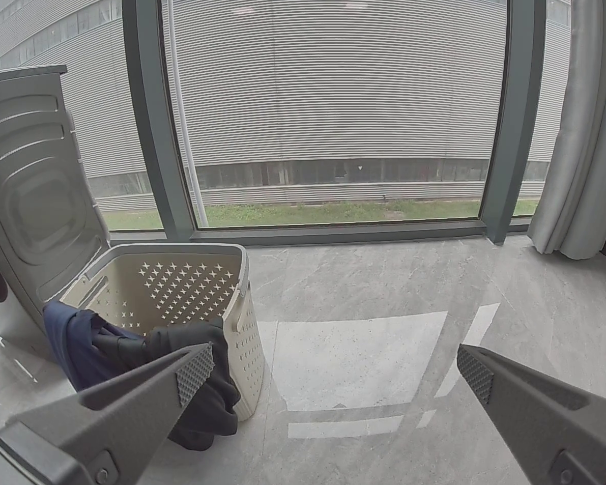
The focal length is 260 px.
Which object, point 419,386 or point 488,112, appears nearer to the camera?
point 419,386

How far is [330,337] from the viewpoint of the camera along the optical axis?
77.3cm

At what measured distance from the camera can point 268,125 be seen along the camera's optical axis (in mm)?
1007

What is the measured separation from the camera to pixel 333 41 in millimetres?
814

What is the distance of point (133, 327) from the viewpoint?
2.105 feet

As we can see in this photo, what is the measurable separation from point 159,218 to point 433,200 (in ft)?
4.436

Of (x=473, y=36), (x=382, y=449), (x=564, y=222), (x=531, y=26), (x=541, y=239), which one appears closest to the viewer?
(x=382, y=449)

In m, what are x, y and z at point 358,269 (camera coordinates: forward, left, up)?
(1.033, -0.220, -0.109)

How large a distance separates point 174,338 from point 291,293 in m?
0.615

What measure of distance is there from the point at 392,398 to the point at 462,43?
126.6 centimetres

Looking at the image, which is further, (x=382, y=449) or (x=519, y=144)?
(x=519, y=144)

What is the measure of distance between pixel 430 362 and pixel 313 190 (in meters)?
0.815

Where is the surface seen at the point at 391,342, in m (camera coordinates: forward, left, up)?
(0.733, -0.252, -0.299)

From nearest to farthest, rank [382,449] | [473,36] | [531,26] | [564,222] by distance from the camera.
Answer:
[382,449]
[531,26]
[473,36]
[564,222]

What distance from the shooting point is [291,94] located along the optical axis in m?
0.935

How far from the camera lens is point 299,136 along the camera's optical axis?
102.6cm

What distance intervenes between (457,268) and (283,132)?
2.972 ft

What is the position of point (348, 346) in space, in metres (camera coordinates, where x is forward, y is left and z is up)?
(0.742, -0.128, -0.303)

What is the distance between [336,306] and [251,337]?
388 millimetres

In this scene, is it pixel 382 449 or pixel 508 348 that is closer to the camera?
pixel 382 449

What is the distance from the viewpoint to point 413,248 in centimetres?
112.3

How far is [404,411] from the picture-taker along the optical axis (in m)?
0.555

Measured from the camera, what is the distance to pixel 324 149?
1.053 metres
